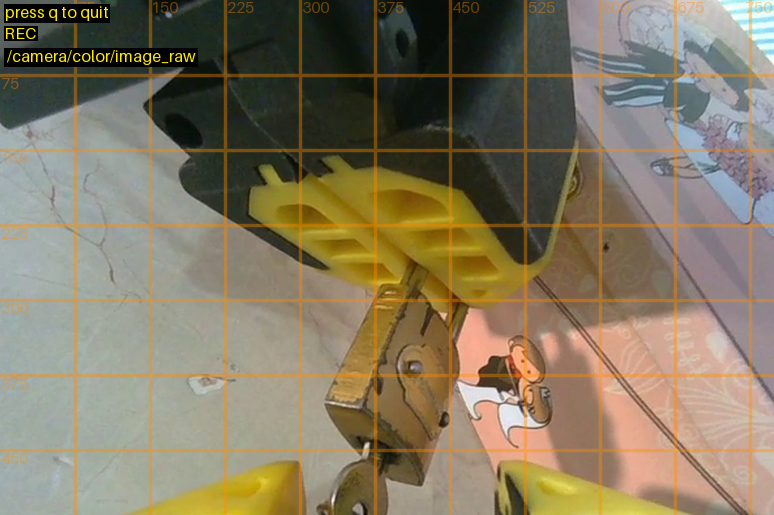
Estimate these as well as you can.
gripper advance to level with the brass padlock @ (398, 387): 0.006 metres.
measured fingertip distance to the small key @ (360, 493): 0.009 metres.
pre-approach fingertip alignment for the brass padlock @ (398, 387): 0.000 metres to the left and 0.018 metres up.
